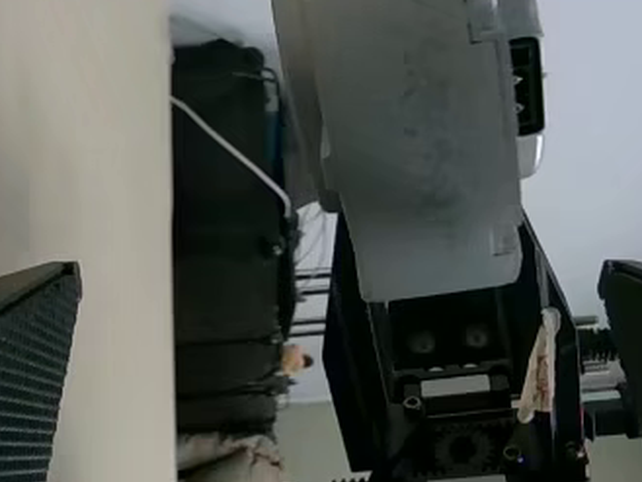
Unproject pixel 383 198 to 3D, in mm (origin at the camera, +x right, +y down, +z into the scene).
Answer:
(8, -6, 103)

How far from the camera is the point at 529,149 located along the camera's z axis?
0.119 m

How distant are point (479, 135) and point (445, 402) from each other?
8.5 centimetres

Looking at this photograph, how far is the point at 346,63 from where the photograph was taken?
0.098m

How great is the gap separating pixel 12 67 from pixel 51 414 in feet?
0.639

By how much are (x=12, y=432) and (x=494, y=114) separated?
0.223 ft

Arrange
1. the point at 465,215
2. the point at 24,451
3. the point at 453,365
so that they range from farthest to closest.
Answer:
the point at 453,365
the point at 465,215
the point at 24,451

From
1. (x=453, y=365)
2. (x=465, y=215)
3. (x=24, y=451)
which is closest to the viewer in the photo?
(x=24, y=451)

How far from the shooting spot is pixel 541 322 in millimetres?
157

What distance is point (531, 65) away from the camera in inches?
4.22

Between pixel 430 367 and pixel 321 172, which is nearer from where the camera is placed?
pixel 321 172

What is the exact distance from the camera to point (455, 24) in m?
0.096

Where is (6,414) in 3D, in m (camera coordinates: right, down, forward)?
(-0.032, 0.017, 0.075)

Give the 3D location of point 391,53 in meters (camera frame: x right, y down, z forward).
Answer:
(0.009, -0.024, 0.097)

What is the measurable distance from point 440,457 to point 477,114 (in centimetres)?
9.7

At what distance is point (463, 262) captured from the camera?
107 millimetres

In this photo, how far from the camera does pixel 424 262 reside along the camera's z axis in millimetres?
107

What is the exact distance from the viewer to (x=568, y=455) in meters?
0.168

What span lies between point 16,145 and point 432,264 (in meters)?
0.192

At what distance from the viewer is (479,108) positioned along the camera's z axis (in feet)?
0.322

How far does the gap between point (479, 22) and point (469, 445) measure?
104 millimetres

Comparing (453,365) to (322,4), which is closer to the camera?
(322,4)
